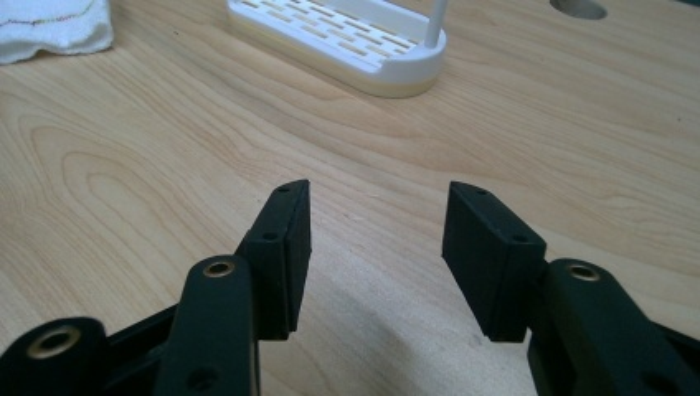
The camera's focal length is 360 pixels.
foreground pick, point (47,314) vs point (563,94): point (47,314)
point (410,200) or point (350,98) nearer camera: point (410,200)
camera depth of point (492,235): 0.076 meters
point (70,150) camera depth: 0.176 meters
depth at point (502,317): 0.076 meters
